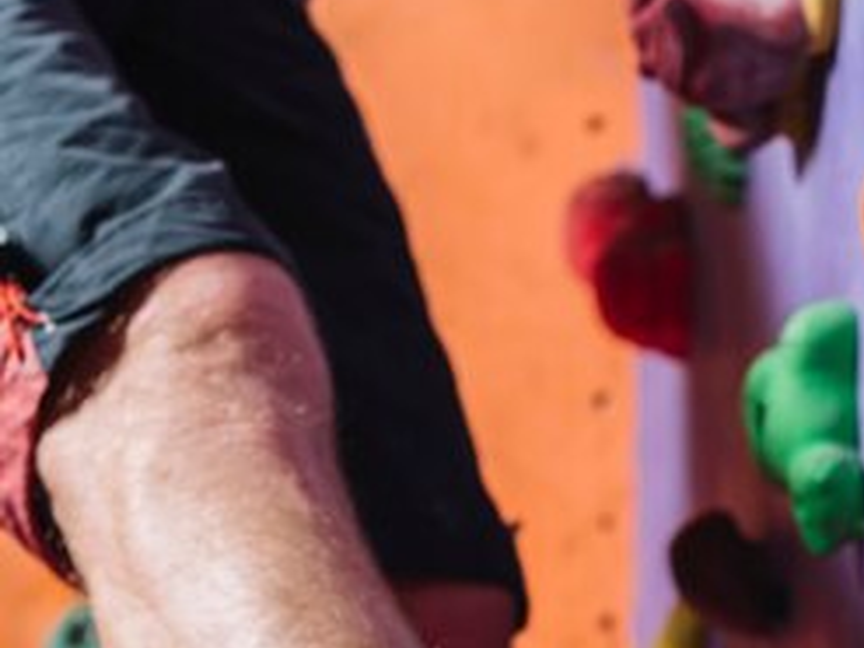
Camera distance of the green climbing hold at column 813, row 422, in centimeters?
235 cm.
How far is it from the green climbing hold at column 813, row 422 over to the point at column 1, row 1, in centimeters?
57 cm.
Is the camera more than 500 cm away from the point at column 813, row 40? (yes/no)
No.
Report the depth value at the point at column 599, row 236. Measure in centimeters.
307 cm.
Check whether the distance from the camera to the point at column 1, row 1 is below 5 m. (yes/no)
Yes.
